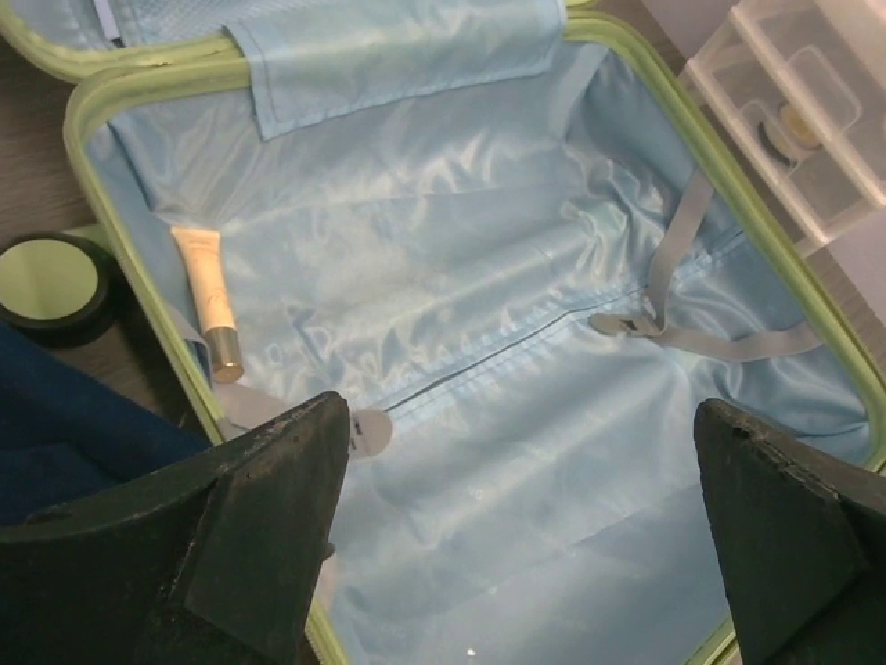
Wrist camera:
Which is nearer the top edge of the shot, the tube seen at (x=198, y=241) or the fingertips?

the tube seen at (x=198, y=241)

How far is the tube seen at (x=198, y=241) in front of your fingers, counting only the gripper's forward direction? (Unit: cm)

21.4 centimeters

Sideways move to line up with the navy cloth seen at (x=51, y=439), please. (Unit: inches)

left: 7.4 inches

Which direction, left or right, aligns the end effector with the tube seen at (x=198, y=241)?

left

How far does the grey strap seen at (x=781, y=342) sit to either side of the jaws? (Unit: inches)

right: 8.2 inches

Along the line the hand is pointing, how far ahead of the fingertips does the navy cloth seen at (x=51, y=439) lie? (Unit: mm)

38 millimeters

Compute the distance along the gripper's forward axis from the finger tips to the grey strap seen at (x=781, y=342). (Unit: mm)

225 millimeters

